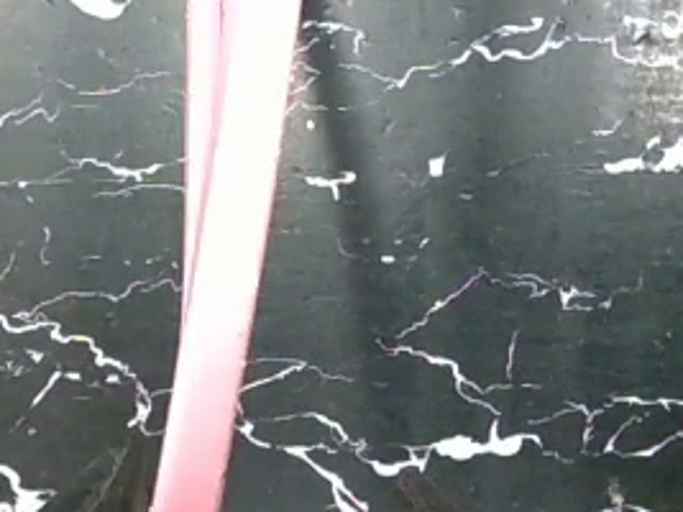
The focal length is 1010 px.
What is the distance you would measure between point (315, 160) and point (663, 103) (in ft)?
0.359

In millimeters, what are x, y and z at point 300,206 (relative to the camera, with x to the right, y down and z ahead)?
(-14, -16, 337)

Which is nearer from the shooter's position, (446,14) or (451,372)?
(446,14)

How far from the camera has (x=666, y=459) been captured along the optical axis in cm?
34.3

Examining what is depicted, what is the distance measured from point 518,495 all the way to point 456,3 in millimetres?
165

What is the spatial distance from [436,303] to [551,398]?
51mm

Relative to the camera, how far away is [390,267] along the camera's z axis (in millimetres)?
338

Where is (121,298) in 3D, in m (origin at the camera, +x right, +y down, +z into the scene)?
(-0.077, 0.015, 0.348)

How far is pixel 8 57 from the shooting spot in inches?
13.22

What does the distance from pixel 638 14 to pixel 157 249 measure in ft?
0.558

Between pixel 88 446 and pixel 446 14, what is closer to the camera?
pixel 446 14

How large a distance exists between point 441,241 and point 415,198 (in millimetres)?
17

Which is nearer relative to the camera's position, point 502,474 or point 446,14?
point 446,14

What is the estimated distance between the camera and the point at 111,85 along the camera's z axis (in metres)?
0.335

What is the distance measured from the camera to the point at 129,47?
13.08 inches

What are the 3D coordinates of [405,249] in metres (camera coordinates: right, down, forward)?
(0.021, -0.002, 0.337)

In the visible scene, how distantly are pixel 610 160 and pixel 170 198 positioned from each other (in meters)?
0.143

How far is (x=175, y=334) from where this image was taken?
350 millimetres

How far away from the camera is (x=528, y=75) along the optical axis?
32.4cm

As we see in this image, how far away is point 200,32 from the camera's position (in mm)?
319

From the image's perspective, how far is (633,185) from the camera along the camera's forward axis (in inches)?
12.89
